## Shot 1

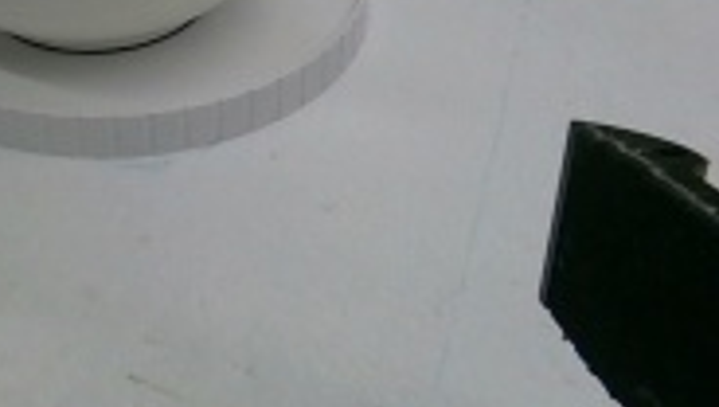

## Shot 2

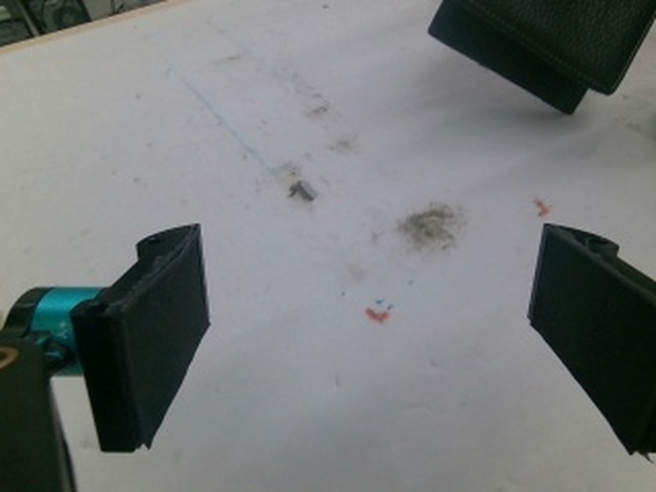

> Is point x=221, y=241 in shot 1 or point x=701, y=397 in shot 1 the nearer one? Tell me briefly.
Should be point x=701, y=397 in shot 1.
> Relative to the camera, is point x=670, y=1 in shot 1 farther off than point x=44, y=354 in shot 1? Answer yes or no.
yes
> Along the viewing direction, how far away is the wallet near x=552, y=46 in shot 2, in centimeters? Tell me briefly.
The wallet near x=552, y=46 in shot 2 sits about 21.1 cm away.
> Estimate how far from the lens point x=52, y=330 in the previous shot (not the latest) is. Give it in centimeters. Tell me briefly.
Its depth is about 19.1 cm.
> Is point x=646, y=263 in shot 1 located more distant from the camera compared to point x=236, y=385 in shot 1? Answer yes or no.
no
